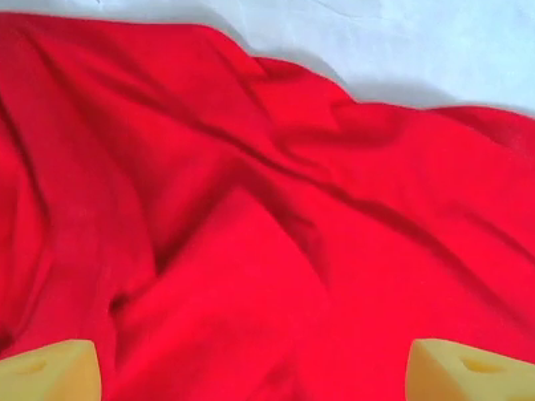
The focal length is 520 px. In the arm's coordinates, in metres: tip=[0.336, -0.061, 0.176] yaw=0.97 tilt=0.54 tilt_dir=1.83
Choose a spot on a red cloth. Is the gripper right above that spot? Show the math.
Red cloth: at (166, 195)
Where the gripper would land: (129, 236)
Offset right in the picture ≈ 0.018 m
Offset up in the picture ≈ 0.016 m
Picture right, in the arm's axes = (cos(yaw), sin(yaw)) = (cos(0.97), sin(0.97)) = (0.565, 0.825)
Picture up, in the arm's axes = (-sin(yaw), cos(yaw)) = (-0.825, 0.565)
Move = offset right × picture right + offset up × picture up = 0.018 × (0.565, 0.825) + 0.016 × (-0.825, 0.565) = (-0.003, 0.024) m
New position = tip + move = (0.336, -0.061) + (-0.003, 0.024) = (0.333, -0.037) m
Distance to move = √((-0.003)² + 0.024²) = 0.024 m
Lined up (within 0.02 m)? 0.024 ≥ 0.02, so no
